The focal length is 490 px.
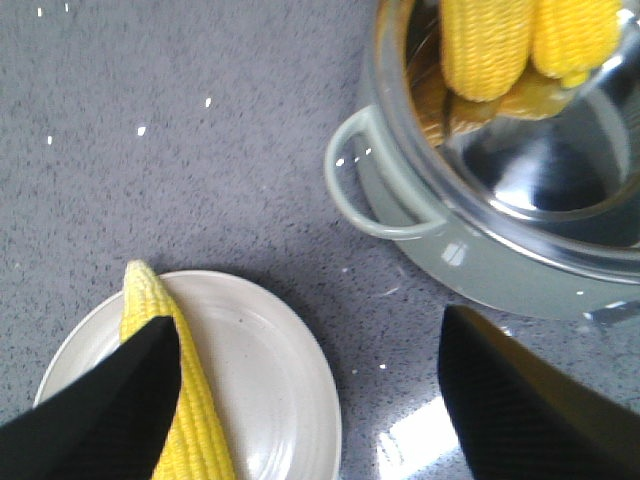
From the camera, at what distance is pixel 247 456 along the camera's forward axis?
32.1cm

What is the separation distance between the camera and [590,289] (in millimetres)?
226

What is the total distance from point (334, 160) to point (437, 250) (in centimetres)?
7.7

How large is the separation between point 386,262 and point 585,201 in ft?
0.436

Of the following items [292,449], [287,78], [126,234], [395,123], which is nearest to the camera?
[395,123]

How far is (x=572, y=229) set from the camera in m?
0.310

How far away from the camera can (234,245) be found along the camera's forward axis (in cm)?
36.9

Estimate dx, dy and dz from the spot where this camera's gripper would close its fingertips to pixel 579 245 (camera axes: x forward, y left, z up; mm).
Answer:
(100, -119, 19)

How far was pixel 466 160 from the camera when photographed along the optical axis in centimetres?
32.7

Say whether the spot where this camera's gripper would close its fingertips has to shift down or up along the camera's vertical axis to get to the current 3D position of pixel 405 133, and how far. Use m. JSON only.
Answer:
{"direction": "up", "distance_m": 0.072}

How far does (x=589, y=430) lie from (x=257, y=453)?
28.8 centimetres

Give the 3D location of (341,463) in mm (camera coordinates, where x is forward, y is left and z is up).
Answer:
(323, -21, -157)

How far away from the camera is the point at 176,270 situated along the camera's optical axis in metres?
0.366

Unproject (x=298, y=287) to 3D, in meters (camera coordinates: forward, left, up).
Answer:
(0.357, 0.007, -0.049)

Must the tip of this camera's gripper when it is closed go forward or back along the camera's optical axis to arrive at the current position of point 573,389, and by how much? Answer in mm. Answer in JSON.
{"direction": "back", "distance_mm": 38}

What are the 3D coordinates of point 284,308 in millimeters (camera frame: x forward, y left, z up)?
(325, 16, -58)

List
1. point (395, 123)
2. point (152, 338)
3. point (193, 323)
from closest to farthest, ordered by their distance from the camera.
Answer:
point (152, 338) → point (395, 123) → point (193, 323)

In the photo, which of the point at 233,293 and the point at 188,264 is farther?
the point at 188,264

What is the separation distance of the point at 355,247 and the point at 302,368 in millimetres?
94

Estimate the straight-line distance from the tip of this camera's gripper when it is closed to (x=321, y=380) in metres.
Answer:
0.208

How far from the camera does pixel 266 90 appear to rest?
1.330 ft

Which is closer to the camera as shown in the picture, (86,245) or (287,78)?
(86,245)

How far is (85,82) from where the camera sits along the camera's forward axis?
421 mm

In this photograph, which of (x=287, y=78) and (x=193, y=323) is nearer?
(x=193, y=323)

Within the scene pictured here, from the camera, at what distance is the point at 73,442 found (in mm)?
68

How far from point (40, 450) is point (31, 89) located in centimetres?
43.5

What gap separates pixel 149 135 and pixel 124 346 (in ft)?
1.086
